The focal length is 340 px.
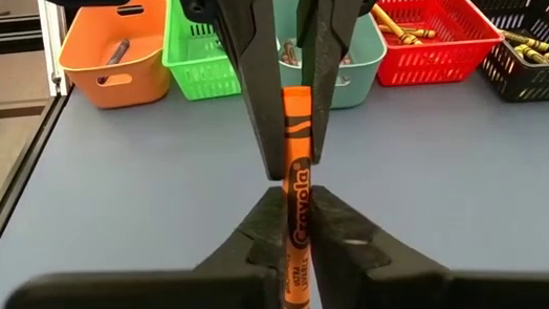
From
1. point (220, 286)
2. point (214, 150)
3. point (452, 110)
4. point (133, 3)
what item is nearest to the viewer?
point (220, 286)

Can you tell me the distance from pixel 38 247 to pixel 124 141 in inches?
4.58

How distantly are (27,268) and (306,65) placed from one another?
26.2 centimetres

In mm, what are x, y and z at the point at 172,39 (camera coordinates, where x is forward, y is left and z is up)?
(355, 108, 122)

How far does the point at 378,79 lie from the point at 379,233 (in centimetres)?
31.6

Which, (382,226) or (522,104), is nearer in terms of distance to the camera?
(382,226)

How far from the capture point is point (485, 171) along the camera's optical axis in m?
0.288

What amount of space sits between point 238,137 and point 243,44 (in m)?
0.229

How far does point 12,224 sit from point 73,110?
0.139m

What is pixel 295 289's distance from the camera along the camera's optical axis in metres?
0.109

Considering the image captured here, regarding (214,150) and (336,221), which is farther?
(214,150)

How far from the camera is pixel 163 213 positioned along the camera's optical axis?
0.273m

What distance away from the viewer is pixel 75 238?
0.261 metres

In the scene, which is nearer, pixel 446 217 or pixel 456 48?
pixel 446 217

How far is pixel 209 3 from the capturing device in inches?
4.75

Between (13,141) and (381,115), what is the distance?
164.8cm

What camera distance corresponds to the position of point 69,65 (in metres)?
0.330

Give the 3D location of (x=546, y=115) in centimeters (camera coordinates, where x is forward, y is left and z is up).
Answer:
(32.9, -25.9, 3.7)

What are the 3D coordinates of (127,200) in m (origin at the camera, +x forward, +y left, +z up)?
(0.282, 0.124, -0.039)

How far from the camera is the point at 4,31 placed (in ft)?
1.500

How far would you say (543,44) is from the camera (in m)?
0.384

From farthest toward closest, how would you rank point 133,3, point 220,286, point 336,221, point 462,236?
point 133,3, point 462,236, point 336,221, point 220,286

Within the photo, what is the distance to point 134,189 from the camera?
11.41 inches
